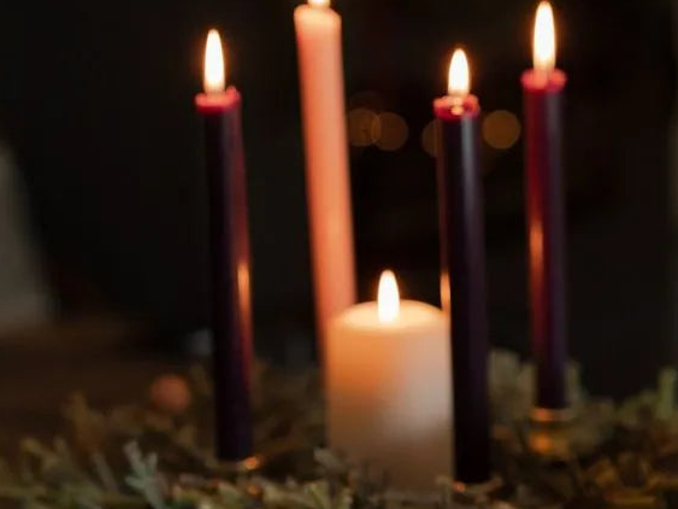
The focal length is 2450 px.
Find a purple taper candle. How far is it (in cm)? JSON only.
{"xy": [229, 258], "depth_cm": 112.7}
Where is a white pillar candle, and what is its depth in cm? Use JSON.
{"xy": [390, 387], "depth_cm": 115.8}
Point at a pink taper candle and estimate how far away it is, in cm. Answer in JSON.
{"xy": [323, 144], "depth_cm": 122.2}
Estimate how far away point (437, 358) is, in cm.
116.6
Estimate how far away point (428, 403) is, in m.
1.16
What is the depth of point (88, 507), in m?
1.14
